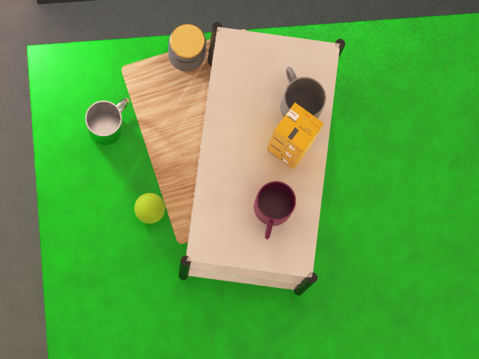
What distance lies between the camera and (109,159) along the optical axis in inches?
134.59

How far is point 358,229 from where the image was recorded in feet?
11.233

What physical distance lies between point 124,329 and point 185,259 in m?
0.357

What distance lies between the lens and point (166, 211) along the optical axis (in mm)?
3406

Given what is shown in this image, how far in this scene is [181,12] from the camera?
422.5 centimetres

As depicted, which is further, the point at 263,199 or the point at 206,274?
the point at 206,274

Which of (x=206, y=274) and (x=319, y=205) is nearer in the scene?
(x=319, y=205)

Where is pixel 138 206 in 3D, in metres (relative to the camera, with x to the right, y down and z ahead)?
(-0.229, 0.062, 3.347)

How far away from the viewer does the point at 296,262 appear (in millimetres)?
3094

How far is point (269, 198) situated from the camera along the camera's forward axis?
122.41 inches

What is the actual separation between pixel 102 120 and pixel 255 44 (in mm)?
465

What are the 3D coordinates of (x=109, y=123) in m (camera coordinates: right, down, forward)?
(-0.303, -0.130, 3.428)

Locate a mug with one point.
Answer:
[105,121]

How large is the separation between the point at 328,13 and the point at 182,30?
0.994 m

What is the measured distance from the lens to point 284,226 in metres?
3.105

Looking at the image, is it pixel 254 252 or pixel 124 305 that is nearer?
pixel 254 252

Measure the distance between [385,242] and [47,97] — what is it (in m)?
0.857

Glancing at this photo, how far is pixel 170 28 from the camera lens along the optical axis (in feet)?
13.831

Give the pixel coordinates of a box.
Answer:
[294,135]
